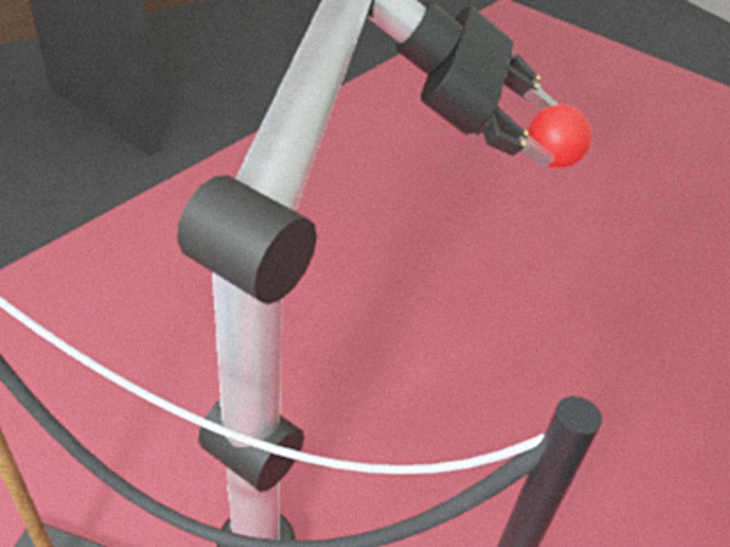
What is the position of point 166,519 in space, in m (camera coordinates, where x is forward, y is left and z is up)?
(0.497, 0.131, -0.162)

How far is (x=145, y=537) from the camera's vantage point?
2.287 feet

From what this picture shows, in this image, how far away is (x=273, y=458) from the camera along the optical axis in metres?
0.54

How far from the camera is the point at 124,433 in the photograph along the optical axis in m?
0.78

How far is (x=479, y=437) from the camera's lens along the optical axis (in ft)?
2.66

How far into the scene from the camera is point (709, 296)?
994mm

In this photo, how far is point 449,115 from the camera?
76.7 centimetres

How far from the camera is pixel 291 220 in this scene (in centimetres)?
40.5

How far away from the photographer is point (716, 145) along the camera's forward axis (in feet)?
4.09

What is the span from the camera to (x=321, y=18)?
2.082ft
